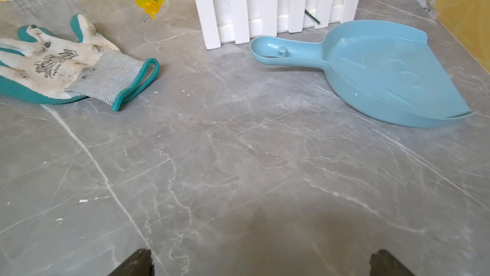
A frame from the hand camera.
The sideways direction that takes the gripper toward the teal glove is left.
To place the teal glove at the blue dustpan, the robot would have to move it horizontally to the right in the image.
